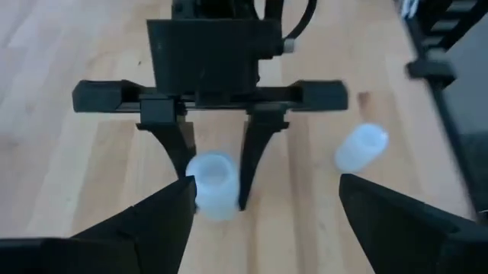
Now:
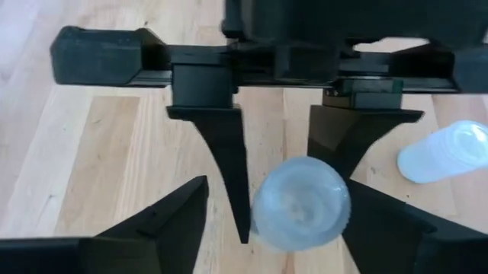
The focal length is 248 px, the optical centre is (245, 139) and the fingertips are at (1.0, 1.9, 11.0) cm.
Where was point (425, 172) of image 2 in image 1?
[350, 163]
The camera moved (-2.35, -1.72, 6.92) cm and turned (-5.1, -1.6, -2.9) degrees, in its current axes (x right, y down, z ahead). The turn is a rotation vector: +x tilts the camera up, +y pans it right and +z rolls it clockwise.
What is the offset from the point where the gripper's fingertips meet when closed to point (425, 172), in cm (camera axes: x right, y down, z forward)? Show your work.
In image 1: (350, 163)
Lens distortion: small
With the camera's turn undone = (350, 163) rotated by (5.1, 1.6, 2.9) degrees = (357, 146)
Disparity in x = 357 - 425 = -68 px
Pixels from centre = 357 - 245 = 112 px
Depth = (focal length · move right - pixels from centre · move ahead) / disparity = (248 · (-2.35) - 112 · 6.92) / (-68) = (-582.8 - 775.04) / (-68) = -1357.84 / (-68) = 20.0 cm
Right of the camera ≈ 14.7 cm
Down from the camera ≈ 2.7 cm
Offset = (right, down, depth) - fingertips = (14.7, 2.7, 20.0) - (1.0, 1.9, 11.0) = (13.7, 0.8, 9.0) cm
Between the fingers? no
